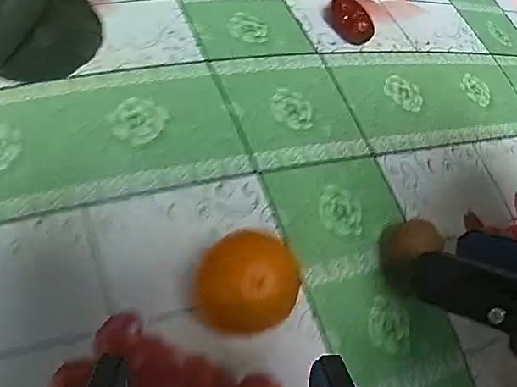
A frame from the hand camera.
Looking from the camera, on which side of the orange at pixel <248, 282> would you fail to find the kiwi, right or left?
Left
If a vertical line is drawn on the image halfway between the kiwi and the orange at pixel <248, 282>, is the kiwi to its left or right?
Right
